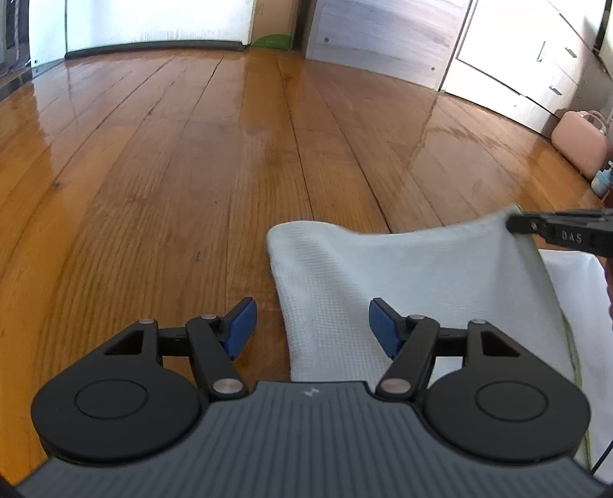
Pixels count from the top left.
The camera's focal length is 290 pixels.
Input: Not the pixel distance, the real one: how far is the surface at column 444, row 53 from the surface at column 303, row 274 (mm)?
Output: About 859 mm.
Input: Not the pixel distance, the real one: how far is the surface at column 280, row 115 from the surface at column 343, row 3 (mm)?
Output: About 517 mm.
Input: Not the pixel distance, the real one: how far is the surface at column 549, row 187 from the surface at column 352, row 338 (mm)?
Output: About 633 mm.
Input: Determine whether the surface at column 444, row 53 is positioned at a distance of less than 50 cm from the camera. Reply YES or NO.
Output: NO
